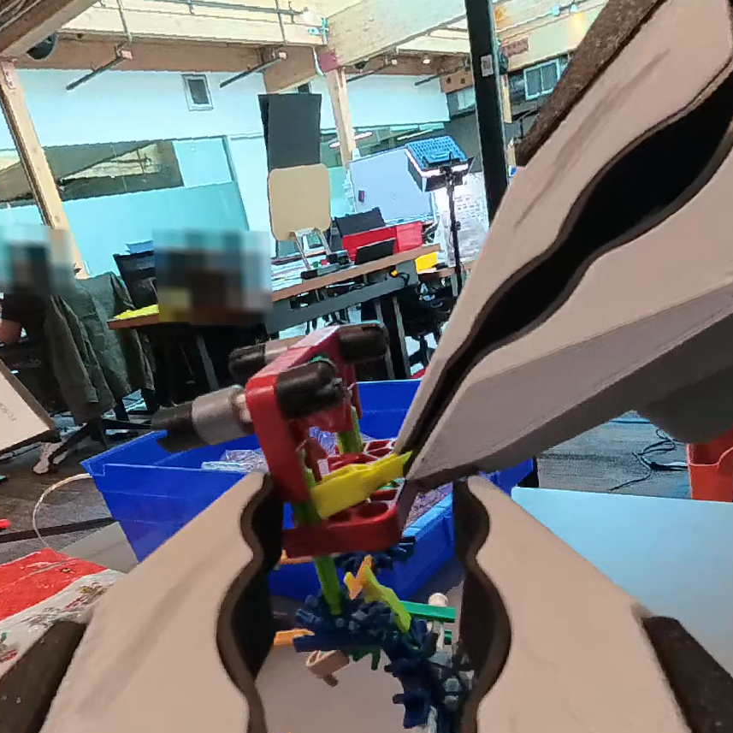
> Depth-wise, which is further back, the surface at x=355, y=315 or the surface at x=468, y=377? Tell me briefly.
the surface at x=355, y=315
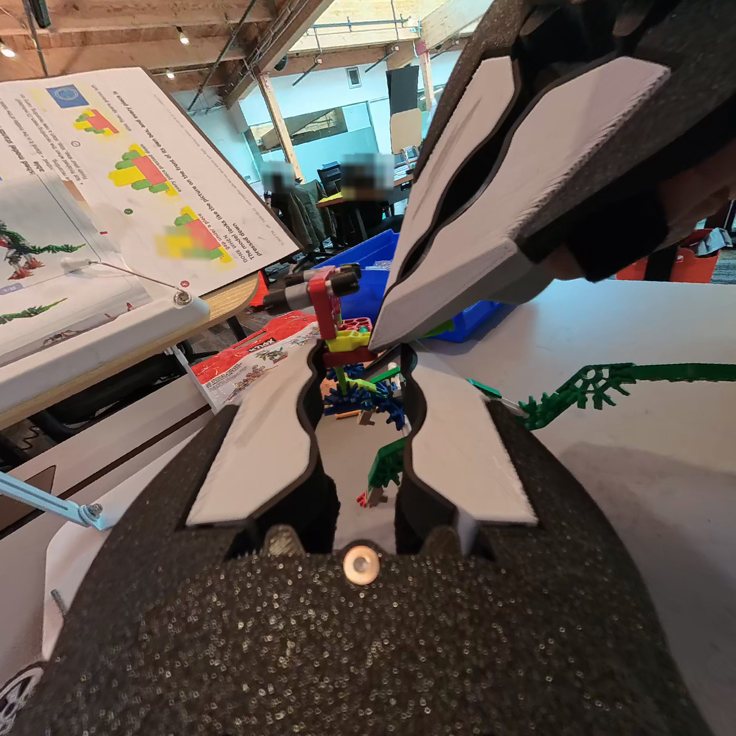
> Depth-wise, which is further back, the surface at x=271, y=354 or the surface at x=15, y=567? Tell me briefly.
the surface at x=271, y=354
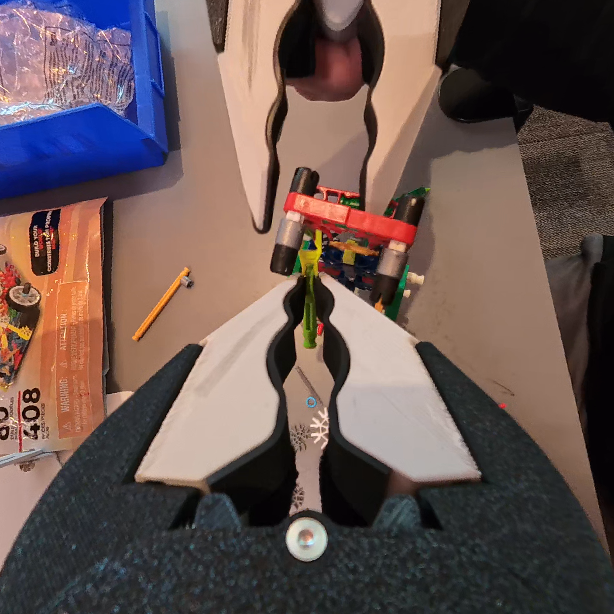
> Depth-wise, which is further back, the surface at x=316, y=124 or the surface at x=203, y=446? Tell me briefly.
the surface at x=316, y=124
